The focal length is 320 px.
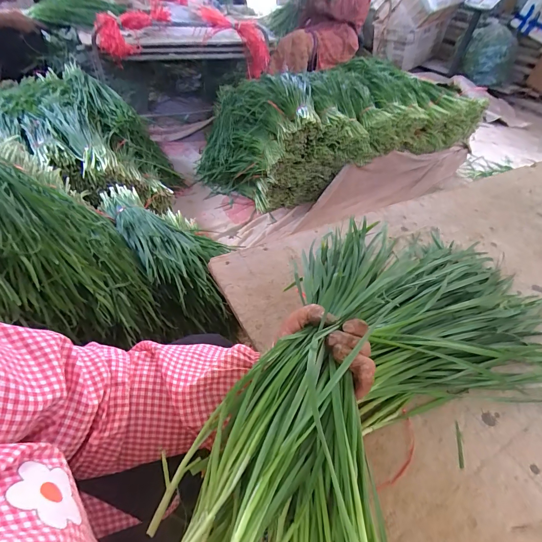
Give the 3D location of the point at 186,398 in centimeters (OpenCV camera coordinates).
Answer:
(-7.6, 11.5, 29.3)

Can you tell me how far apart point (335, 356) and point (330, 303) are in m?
0.064

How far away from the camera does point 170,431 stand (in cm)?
30.5

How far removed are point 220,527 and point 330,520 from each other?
3.13 inches

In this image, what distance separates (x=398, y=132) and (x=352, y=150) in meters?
0.213

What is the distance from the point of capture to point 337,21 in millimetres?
1737

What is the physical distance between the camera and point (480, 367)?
0.452 m

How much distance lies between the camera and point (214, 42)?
1.416 m

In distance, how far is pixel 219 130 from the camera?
149.6cm

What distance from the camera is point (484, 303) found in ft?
1.704

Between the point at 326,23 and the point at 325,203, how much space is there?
110.6cm

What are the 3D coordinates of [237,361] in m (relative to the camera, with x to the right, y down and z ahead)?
(-0.033, 0.089, 0.319)

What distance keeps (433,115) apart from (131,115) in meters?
1.191

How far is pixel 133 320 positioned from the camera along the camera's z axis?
2.202ft

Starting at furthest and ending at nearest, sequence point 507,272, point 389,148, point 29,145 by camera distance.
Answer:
point 389,148
point 29,145
point 507,272

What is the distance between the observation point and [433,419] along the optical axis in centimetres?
40.8

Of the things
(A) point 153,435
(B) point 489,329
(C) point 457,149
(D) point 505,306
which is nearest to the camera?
(A) point 153,435

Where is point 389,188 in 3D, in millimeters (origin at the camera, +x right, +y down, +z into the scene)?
(515, -357, 1411)

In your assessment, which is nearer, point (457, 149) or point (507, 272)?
point (507, 272)

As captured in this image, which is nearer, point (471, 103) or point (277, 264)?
point (277, 264)

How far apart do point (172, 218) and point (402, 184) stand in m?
0.992

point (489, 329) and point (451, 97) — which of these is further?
point (451, 97)

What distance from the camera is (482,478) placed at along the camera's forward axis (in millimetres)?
370
